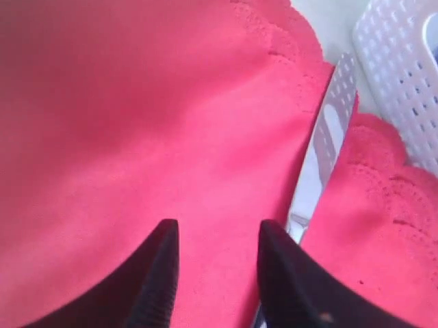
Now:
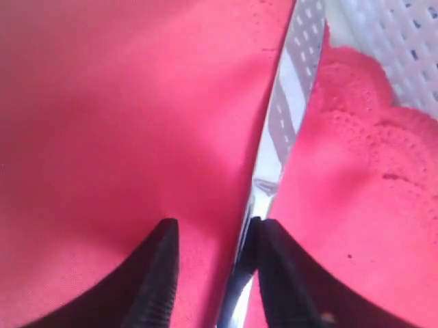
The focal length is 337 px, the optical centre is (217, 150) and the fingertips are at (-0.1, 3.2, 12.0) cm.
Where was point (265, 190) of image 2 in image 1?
[301, 223]
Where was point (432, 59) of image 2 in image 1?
[435, 133]
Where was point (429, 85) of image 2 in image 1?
[432, 153]
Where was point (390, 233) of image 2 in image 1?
[396, 267]
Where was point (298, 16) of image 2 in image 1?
[337, 86]
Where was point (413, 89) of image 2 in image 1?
[421, 153]
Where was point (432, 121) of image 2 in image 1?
[436, 180]
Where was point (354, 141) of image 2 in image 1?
[372, 190]
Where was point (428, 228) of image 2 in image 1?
[427, 267]
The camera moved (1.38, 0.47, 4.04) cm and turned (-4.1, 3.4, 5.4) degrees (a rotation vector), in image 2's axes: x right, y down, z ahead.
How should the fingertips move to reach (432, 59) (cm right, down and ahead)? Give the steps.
Match in image 1: (435, 133)
Lens distortion: small
Corrected for the turn = (435, 133) rotated by (4.1, -3.4, -5.4) degrees = (406, 91)
Parallax in y = 91 - 59 = 32 px
Pixels from centre = 91 - 150 = -59 px
Depth = (focal length * move down - pixels from centre * move ahead) / parallax = (337 * 0.47 - (-59) * 4.04) / 32 = (158.39 - (-238.36)) / 32 = 396.75 / 32 = 12.4 cm
Right of the camera = (x - centre x) * depth / focal length = (432 - 217) * 12.4 / 337 = 7.9 cm
Down from the camera = (y - centre y) * depth / focal length = (59 - 150) * 12.4 / 337 = -3.3 cm
From the fingertips = (right, down, depth) - fingertips = (7.9, -3.3, 12.4) - (-0.1, 3.2, 12.0) = (8.0, -6.5, 0.4) cm
Between the fingers? no
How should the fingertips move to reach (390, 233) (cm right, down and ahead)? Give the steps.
Match in image 1: (396, 267)
Lens distortion: small
Corrected for the turn = (396, 267) rotated by (4.1, -3.4, -5.4) degrees = (376, 222)
Parallax in x = 376 - 390 = -14 px
Pixels from centre = 376 - 217 = 159 px
Depth = (focal length * move right - pixels from centre * move ahead) / parallax = (337 * 1.38 - 159 * 4.04) / (-14) = (465.06 - 642.36) / (-14) = -177.3 / (-14) = 12.7 cm
Right of the camera = (x - centre x) * depth / focal length = (390 - 217) * 12.7 / 337 = 6.5 cm
Down from the camera = (y - centre y) * depth / focal length = (233 - 150) * 12.7 / 337 = 3.1 cm
From the fingertips = (right, down, depth) - fingertips = (6.5, 3.1, 12.7) - (-0.1, 3.2, 12.0) = (6.6, -0.1, 0.7) cm
Between the fingers? no
